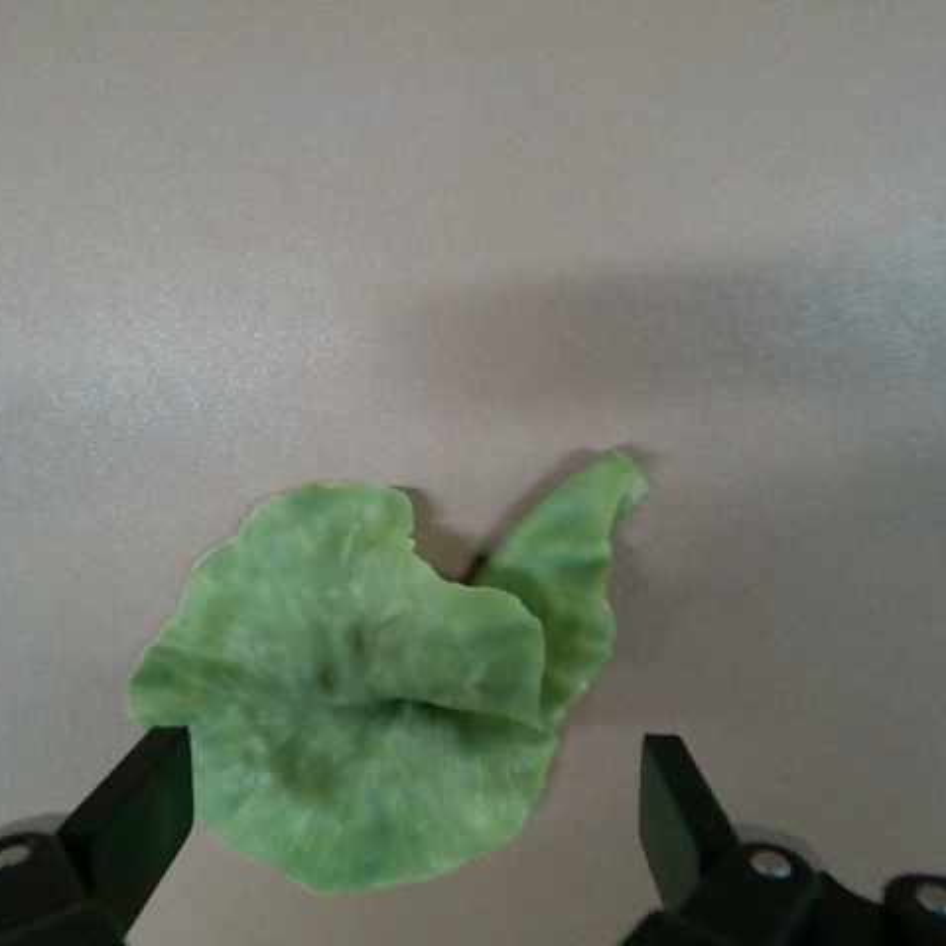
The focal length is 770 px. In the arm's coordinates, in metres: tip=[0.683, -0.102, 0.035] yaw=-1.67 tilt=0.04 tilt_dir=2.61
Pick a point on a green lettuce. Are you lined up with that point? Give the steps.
Green lettuce: at (369, 704)
Going straight down, the gripper lands at: (426, 713)
Gap right in the picture ≈ -0.015 m
Gap up in the picture ≈ 0.001 m
Picture right, in the arm's axes = (cos(yaw), sin(yaw)) = (cos(-1.67), sin(-1.67)) = (-0.099, -0.995)
Picture up, in the arm's axes = (-sin(yaw), cos(yaw)) = (0.995, -0.099)
Move = gap right × picture right + gap up × picture up = -0.015 × (-0.099, -0.995) + 0.001 × (0.995, -0.099) = (0.002, 0.015) m
New position = tip + move = (0.683, -0.102) + (0.002, 0.015) = (0.685, -0.087) m
Length of the move = √(0.002² + 0.015²) = 0.015 m
Lined up (within 0.02 m)? 0.015 < 0.02, so yes
